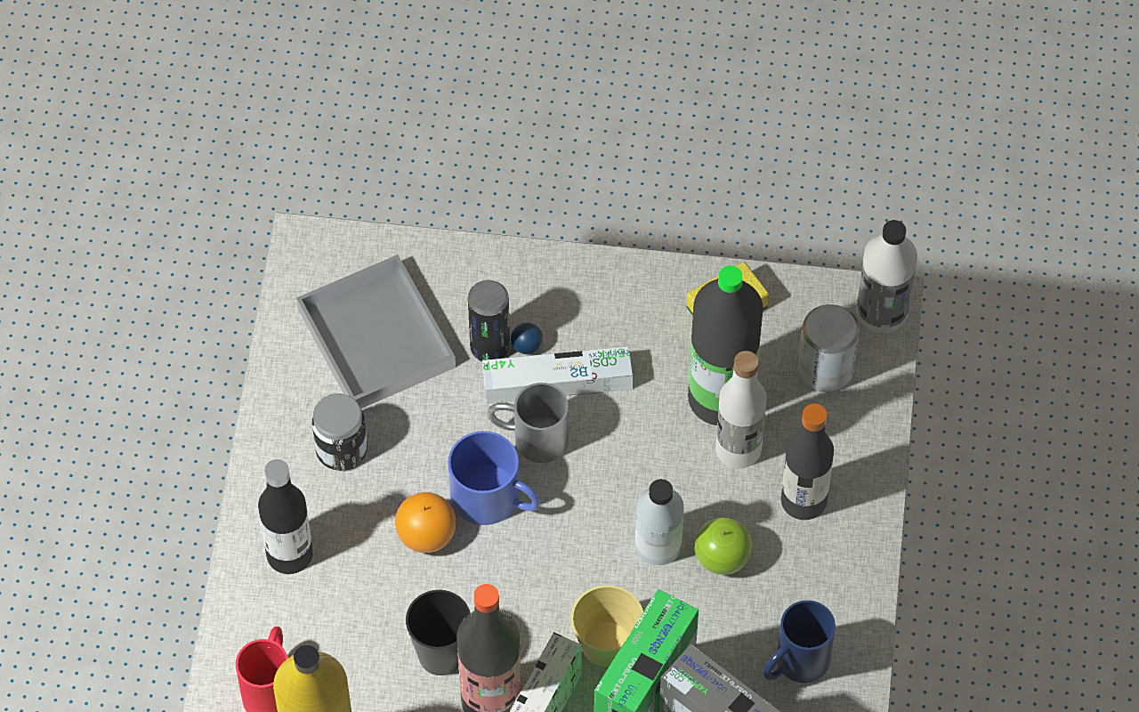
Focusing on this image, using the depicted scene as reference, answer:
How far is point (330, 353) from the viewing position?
4.669m

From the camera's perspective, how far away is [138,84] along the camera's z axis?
19.652 ft

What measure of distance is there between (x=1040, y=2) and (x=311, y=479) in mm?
2005

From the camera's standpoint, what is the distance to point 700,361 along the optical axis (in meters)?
4.529

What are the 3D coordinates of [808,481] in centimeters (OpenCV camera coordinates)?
(30.2, 15.9, 448.9)

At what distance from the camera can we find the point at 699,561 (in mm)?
4517

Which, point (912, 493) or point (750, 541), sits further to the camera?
point (912, 493)

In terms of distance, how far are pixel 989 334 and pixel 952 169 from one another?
319mm

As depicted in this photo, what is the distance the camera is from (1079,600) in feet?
18.098

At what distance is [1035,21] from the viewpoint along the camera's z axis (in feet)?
19.857

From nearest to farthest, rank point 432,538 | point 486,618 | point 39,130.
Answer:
point 486,618 → point 432,538 → point 39,130

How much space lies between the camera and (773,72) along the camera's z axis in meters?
6.001

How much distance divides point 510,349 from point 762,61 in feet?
4.762

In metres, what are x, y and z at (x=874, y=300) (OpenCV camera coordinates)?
(0.399, -0.073, 4.652)

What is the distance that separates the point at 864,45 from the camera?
6.028 m

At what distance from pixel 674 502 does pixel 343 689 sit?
0.513m

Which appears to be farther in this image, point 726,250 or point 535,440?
point 726,250

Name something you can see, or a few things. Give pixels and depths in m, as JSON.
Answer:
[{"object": "ball", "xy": [527, 338], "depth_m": 4.669}]
